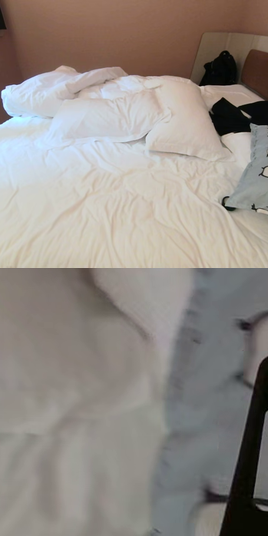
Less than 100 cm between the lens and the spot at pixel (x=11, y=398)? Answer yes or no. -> Yes.
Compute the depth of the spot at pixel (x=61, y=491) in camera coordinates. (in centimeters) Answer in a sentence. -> The range from the camera to the spot at pixel (x=61, y=491) is 52.9 cm.
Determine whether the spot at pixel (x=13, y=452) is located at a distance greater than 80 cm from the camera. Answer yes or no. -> No.
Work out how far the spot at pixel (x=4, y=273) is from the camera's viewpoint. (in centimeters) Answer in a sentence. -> By my estimate, the spot at pixel (x=4, y=273) is 53.4 cm from the camera.
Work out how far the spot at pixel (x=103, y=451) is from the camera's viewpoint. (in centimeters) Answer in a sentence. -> From the lens, the spot at pixel (x=103, y=451) is about 54.4 cm away.
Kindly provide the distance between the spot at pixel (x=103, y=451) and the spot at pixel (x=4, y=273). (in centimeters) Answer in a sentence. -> The spot at pixel (x=103, y=451) and the spot at pixel (x=4, y=273) are 20.1 cm apart.
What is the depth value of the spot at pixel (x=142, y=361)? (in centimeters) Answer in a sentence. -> In camera coordinates, the spot at pixel (x=142, y=361) has a depth of 58.6 cm.
